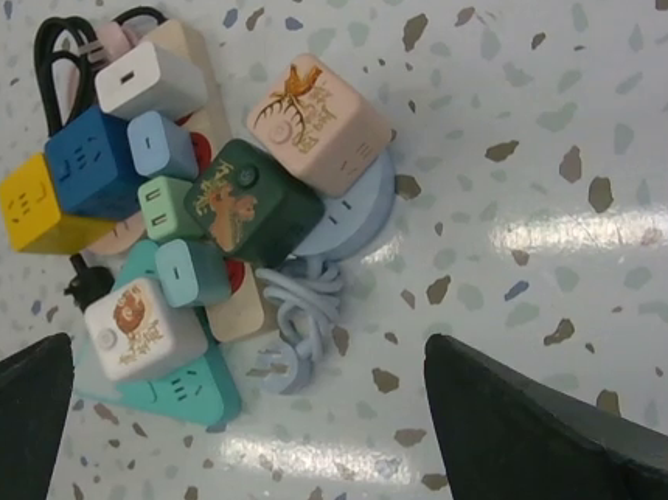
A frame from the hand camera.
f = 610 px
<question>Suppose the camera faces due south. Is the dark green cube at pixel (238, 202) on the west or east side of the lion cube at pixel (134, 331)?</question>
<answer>west</answer>
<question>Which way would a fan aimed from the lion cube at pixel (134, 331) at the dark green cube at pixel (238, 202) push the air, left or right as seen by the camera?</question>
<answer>right</answer>
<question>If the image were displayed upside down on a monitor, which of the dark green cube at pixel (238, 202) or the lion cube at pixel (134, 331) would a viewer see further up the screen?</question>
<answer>the lion cube</answer>
